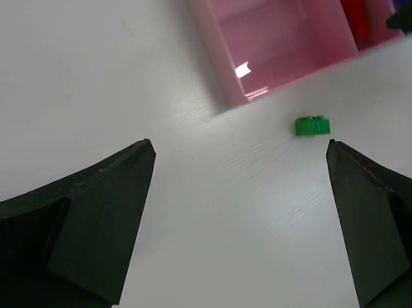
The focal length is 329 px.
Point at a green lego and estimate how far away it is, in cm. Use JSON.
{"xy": [314, 126], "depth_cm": 39.7}
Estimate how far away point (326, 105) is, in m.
0.440
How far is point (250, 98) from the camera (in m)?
0.328
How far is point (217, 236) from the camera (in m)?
0.376
